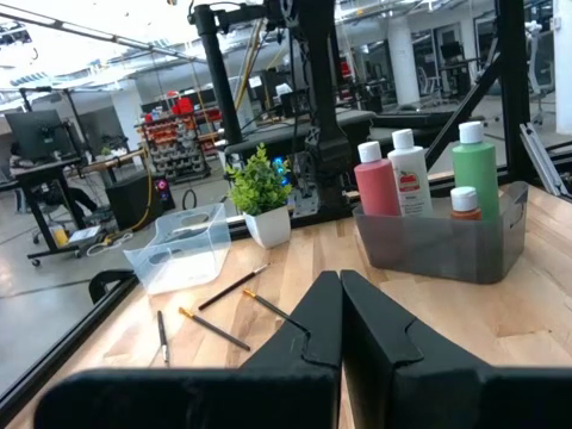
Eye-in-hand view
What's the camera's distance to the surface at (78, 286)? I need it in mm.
3157 mm.

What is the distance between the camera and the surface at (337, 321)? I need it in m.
0.074 m.

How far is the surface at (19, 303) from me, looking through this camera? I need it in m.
3.129 m.

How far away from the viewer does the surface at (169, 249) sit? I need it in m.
0.648 m.

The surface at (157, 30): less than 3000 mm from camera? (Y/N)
N.

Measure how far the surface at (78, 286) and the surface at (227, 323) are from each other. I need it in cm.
313.6 cm.

